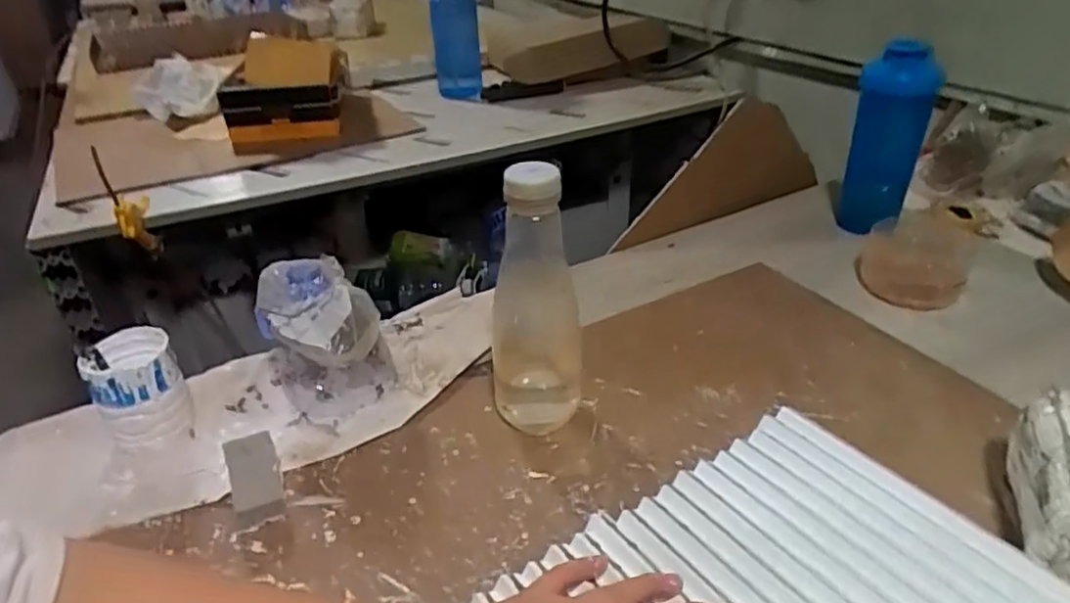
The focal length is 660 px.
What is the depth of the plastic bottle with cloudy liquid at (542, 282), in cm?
51.8
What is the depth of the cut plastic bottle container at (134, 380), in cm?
55.2
